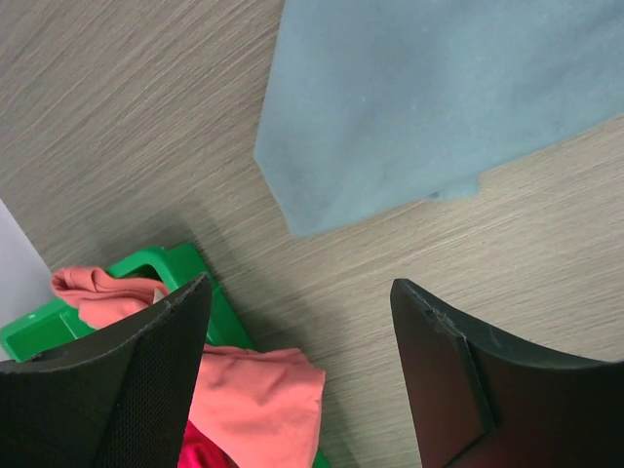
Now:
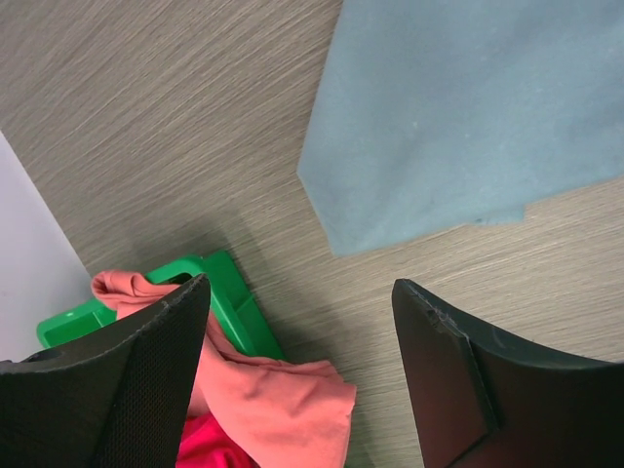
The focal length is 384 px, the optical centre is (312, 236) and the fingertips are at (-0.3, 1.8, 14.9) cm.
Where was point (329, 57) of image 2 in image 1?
[278, 38]
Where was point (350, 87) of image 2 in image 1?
[300, 67]
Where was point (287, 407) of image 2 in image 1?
[254, 394]
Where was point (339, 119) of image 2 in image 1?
[292, 100]
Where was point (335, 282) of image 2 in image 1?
[302, 268]
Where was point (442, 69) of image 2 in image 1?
[386, 43]
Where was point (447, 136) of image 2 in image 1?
[395, 109]
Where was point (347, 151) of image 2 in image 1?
[301, 131]
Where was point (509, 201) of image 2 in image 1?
[461, 171]
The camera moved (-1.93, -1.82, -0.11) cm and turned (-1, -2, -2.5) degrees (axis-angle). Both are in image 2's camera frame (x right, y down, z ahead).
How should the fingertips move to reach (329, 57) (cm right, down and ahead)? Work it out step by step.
Match in image 1: (278, 38)
Lens distortion: small
Corrected for the turn = (278, 38) rotated by (1, 2, 2.5) degrees = (300, 29)
Parallax in x = 300 - 329 = -29 px
Pixels from centre = 300 - 312 = -12 px
Depth = (focal length * move right - pixels from centre * move ahead) / parallax = (384 * (-1.93) - (-12) * (-0.11)) / (-29) = (-741.12 - 1.32) / (-29) = -742.44 / (-29) = 25.6 cm
Right of the camera = (x - centre x) * depth / focal length = (329 - 312) * 25.6 / 384 = 1.1 cm
Down from the camera = (y - centre y) * depth / focal length = (57 - 236) * 25.6 / 384 = -11.9 cm
From the fingertips = (right, down, depth) - fingertips = (1.1, -11.9, 25.6) - (-0.3, 1.8, 14.9) = (1.4, -13.7, 10.7) cm
Would the fingertips close on that exact spot? no
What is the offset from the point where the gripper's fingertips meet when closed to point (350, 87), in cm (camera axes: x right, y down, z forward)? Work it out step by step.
Match in image 1: (300, 67)
Lens distortion: small
Corrected for the turn = (300, 67) rotated by (1, 2, 2.5) degrees = (321, 59)
Parallax in x = 321 - 350 = -29 px
Pixels from centre = 321 - 312 = 9 px
Depth = (focal length * move right - pixels from centre * move ahead) / parallax = (384 * (-1.93) - 9 * (-0.11)) / (-29) = (-741.12 - (-0.99)) / (-29) = -740.13 / (-29) = 25.5 cm
Right of the camera = (x - centre x) * depth / focal length = (350 - 312) * 25.5 / 384 = 2.5 cm
Down from the camera = (y - centre y) * depth / focal length = (87 - 236) * 25.5 / 384 = -9.9 cm
From the fingertips = (right, down, depth) - fingertips = (2.5, -9.9, 25.5) - (-0.3, 1.8, 14.9) = (2.8, -11.7, 10.6) cm
Would the fingertips close on that exact spot? no
